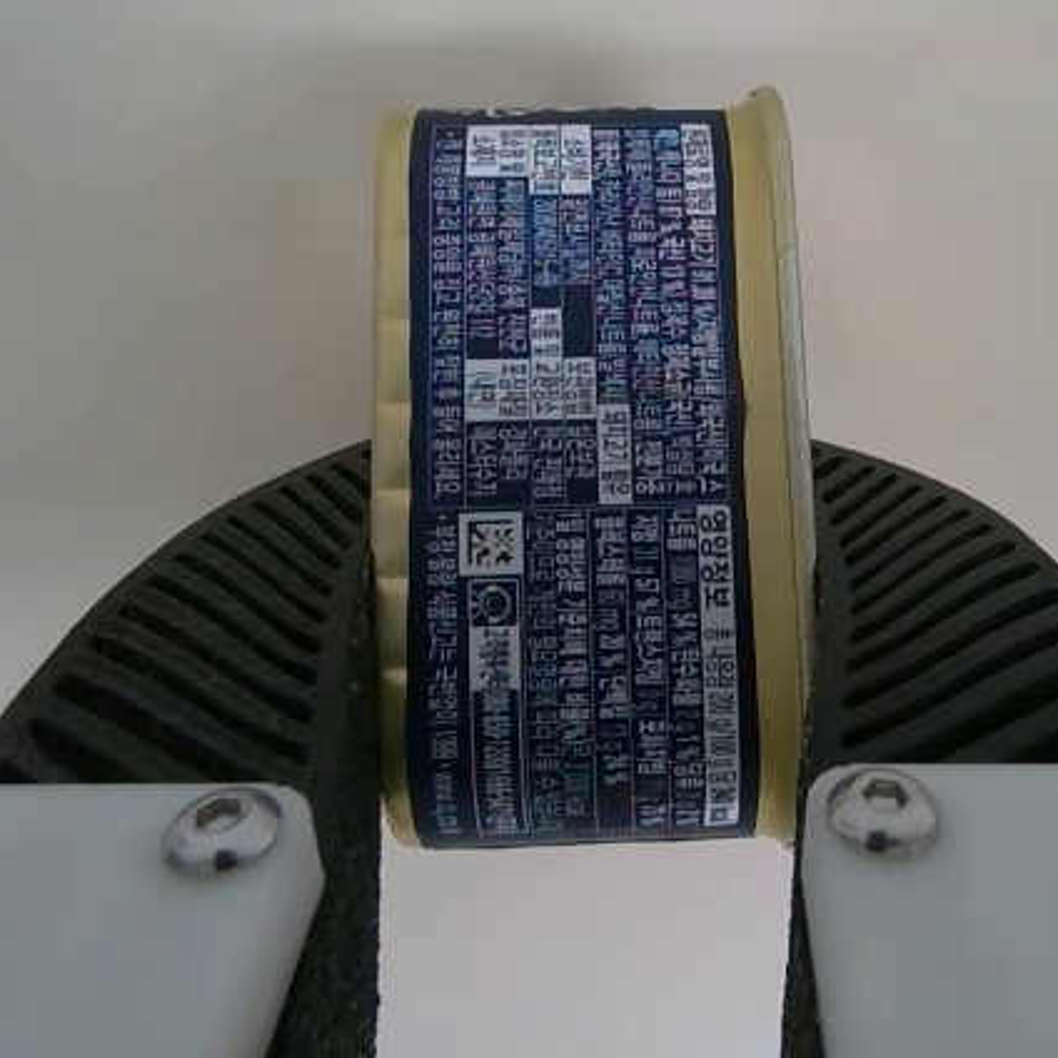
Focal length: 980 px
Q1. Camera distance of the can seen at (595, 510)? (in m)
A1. 0.101

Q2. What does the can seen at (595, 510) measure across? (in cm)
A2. 4.5

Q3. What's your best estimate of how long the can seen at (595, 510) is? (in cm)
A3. 7.8

